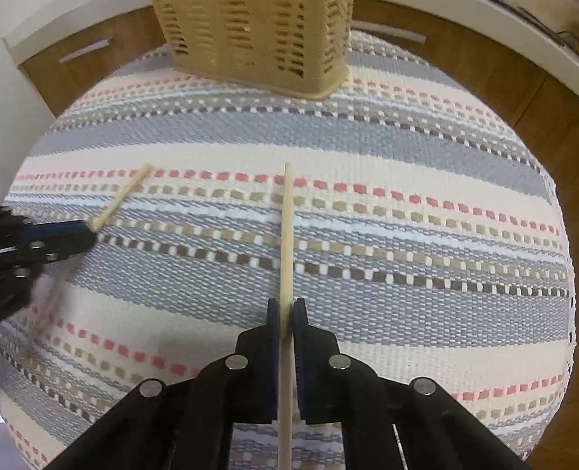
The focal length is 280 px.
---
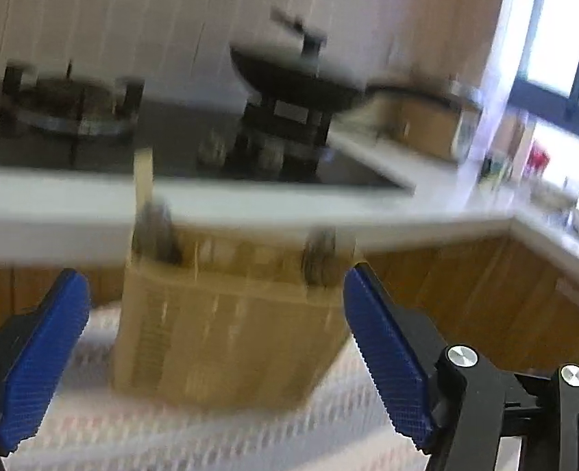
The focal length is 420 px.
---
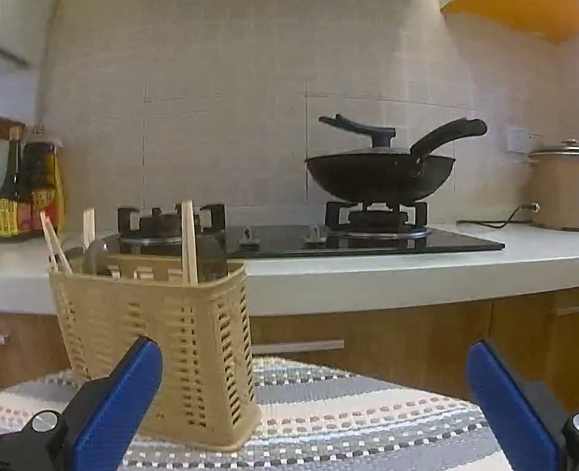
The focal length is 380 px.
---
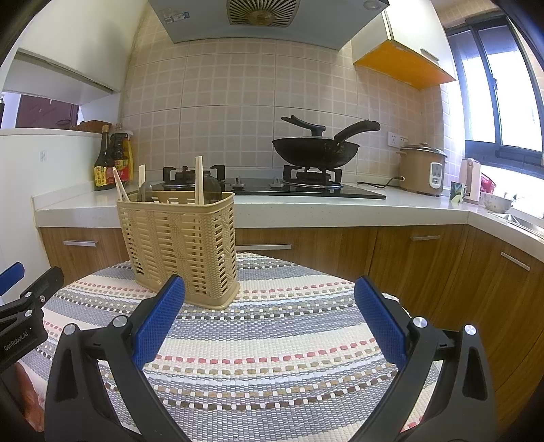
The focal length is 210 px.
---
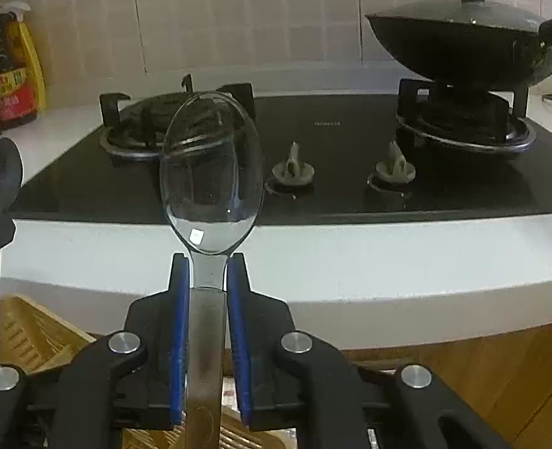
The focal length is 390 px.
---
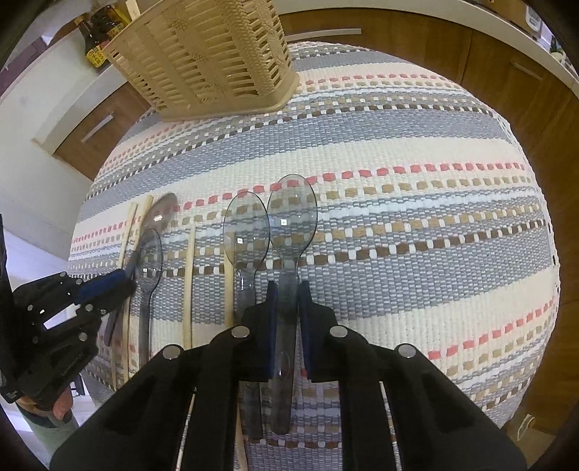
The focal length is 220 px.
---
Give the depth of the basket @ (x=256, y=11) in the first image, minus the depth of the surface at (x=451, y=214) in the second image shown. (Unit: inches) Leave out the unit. -23.3
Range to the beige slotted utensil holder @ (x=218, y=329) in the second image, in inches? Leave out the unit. 11.5
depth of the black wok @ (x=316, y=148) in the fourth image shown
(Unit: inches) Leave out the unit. 23.4
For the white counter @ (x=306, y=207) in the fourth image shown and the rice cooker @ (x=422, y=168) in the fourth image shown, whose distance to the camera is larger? rice cooker
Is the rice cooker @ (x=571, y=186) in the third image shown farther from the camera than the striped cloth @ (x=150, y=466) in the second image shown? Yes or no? yes
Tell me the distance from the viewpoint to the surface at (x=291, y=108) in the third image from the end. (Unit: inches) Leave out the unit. 35.6
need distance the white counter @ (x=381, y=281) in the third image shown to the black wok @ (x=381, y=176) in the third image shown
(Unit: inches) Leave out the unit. 10.8
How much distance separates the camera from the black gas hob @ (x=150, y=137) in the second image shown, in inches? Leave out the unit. 22.8
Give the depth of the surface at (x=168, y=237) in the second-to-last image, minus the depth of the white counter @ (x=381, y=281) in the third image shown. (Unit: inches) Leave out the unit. -5.2
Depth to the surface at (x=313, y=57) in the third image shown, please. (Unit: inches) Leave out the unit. 38.6
